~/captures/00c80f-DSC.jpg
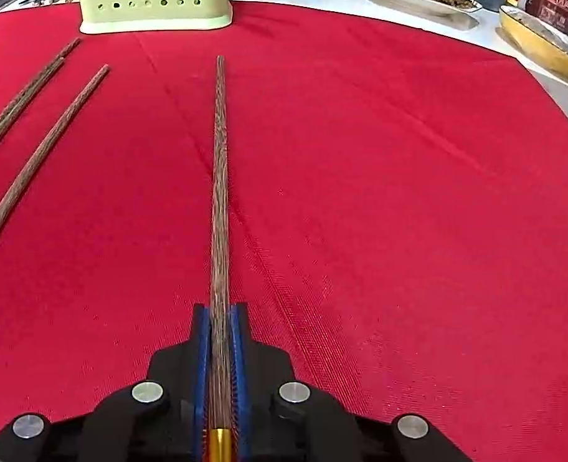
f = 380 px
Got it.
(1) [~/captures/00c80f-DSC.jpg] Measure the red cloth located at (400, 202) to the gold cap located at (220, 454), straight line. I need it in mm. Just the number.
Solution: 141
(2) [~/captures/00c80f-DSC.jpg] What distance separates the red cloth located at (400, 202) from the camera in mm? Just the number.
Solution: 186
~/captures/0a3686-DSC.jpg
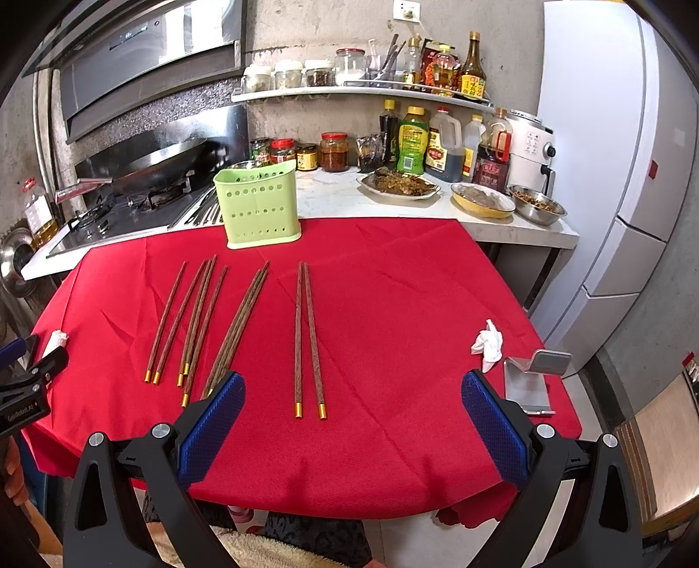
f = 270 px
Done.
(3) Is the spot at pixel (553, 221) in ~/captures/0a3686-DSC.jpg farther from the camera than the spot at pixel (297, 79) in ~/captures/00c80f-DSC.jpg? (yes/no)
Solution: Yes.
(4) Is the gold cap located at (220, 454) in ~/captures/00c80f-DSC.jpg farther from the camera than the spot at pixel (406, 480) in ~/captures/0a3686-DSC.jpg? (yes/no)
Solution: No.
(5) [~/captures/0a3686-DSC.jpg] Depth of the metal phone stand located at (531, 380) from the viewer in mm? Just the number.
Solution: 269
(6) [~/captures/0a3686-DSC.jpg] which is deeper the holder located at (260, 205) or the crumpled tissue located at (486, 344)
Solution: holder
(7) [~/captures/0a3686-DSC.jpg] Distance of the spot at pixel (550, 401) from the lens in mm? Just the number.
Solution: 246
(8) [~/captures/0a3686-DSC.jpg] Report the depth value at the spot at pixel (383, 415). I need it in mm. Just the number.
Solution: 251
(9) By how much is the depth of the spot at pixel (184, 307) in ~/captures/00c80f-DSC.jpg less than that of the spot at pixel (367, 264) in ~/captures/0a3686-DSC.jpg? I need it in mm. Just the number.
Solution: 297
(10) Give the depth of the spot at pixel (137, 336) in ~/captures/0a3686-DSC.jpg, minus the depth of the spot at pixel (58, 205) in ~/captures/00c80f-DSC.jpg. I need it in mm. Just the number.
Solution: 143
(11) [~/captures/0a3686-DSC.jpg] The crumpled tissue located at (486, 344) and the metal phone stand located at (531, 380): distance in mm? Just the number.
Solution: 81
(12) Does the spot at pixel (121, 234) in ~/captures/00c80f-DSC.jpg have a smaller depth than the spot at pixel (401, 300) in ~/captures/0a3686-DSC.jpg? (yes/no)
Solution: Yes.
